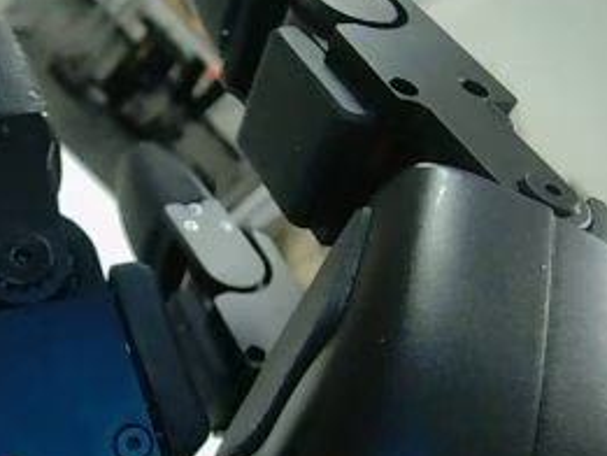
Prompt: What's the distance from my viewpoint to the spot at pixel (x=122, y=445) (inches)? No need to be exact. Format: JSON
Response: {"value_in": 3}

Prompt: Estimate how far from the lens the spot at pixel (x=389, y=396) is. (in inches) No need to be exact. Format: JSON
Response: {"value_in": 2}

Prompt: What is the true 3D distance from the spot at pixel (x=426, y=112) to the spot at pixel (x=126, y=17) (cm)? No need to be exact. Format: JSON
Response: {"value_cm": 386}

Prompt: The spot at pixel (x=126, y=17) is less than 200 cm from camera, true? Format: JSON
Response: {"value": false}

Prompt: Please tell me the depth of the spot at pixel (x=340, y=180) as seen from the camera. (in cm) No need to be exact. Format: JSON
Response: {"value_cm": 10}

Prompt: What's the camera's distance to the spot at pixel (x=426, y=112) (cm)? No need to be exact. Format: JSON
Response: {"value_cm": 10}

